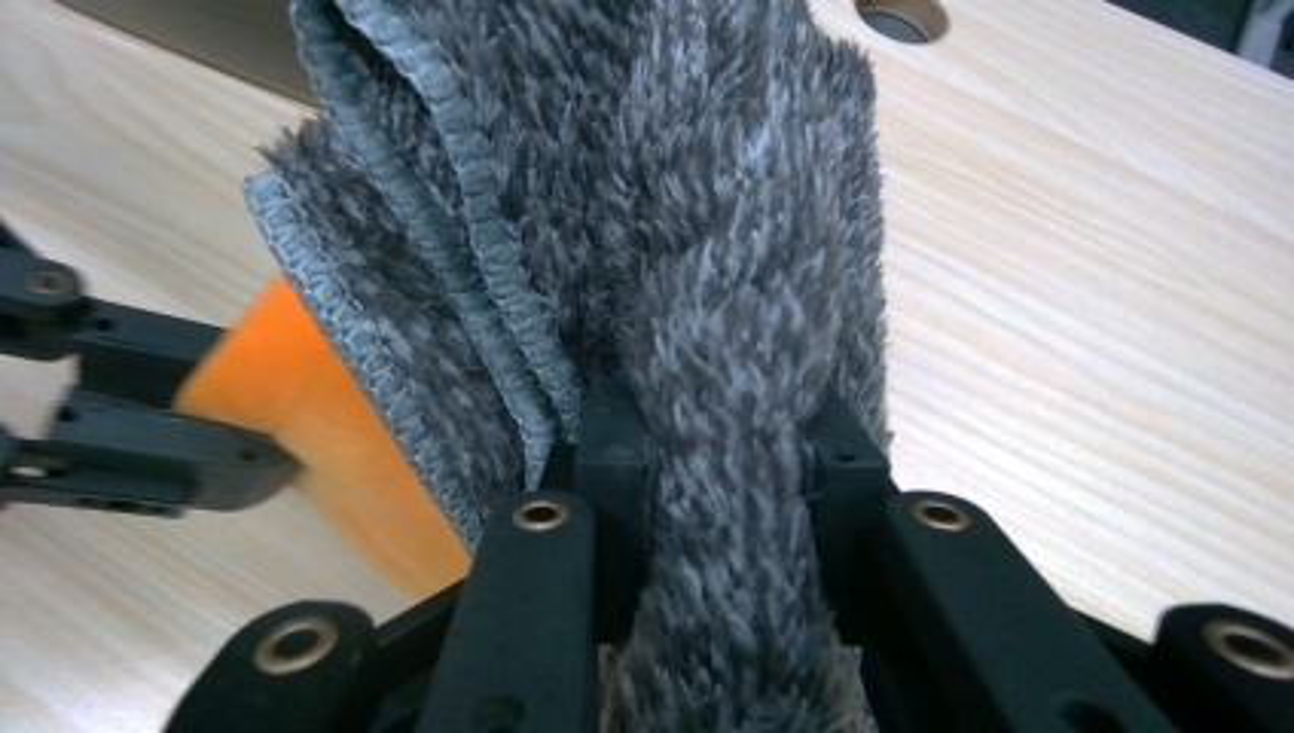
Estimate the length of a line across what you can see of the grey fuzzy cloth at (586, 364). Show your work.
Actual size ≈ 8.2 cm
Endpoints: (349, 364), (880, 364)
Size in the image = 880 − 349 = 531 px
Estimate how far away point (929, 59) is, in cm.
31.8
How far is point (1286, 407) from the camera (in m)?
0.249
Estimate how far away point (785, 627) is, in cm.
7.0
